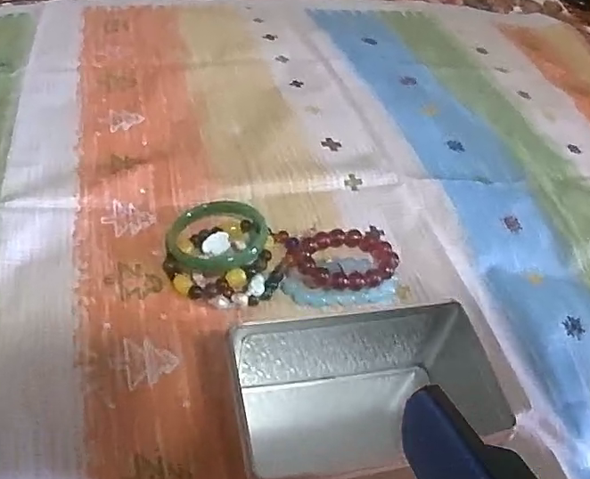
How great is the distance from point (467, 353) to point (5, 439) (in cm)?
27.0

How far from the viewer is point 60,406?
28.7 cm

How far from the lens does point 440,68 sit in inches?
26.92

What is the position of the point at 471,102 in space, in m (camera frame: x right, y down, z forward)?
(0.220, -0.162, 0.631)

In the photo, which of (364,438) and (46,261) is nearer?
(364,438)

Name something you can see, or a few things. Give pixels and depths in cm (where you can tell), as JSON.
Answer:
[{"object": "red bead bracelet", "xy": [343, 255]}, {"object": "dark mixed-bead bracelet", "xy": [216, 284]}, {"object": "empty metal tin", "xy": [365, 397], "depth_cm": 33.1}, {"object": "green bangle", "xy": [216, 231]}]

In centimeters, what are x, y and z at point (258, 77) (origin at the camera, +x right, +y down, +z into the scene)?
(-3.7, -18.0, 58.9)

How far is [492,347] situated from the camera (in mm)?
371

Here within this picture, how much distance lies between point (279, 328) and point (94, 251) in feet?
0.56

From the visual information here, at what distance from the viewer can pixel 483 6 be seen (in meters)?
0.89

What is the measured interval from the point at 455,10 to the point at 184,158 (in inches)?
24.79

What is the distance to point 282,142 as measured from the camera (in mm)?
506

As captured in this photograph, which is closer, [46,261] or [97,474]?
[97,474]

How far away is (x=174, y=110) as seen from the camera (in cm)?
52.1

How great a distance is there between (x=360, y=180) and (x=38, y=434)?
1.088 feet

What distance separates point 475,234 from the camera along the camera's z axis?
460 mm

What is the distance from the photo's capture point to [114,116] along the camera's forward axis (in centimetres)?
50.1

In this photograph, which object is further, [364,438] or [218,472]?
[364,438]
